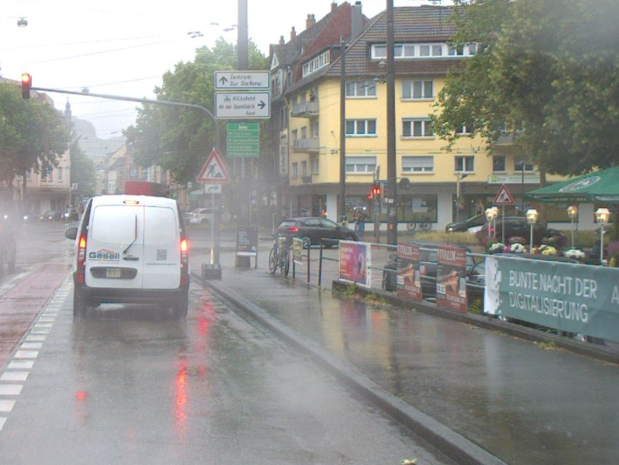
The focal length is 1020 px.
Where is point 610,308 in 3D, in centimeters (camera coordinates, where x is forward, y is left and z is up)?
(1087, -308, -75)

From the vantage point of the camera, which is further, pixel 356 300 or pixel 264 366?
pixel 264 366

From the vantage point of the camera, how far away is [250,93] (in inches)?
1272

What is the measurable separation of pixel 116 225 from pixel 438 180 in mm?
65305

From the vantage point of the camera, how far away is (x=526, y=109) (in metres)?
37.7

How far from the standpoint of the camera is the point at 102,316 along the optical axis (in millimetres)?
14492

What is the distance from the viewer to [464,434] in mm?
6980

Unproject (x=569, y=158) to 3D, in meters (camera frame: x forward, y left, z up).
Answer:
(37.96, -9.34, 2.56)

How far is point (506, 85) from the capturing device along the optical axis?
127 ft

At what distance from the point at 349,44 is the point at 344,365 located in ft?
74.6

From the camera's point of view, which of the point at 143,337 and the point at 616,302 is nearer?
the point at 616,302

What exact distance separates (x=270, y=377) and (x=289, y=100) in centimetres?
838

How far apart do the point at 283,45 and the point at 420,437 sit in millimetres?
25705

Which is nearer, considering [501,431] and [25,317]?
[501,431]

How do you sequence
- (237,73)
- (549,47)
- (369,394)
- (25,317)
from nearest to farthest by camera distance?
1. (369,394)
2. (25,317)
3. (237,73)
4. (549,47)

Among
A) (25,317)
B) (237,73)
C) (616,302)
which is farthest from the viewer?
(237,73)

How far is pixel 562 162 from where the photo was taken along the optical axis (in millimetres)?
37935

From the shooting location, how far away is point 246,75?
32.3m

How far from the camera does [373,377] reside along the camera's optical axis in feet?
31.7

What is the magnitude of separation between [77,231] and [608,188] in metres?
16.8

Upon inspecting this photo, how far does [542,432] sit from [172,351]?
28.0ft

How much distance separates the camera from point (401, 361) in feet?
34.4

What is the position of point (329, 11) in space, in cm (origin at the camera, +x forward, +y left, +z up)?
(3199, -61, 656)
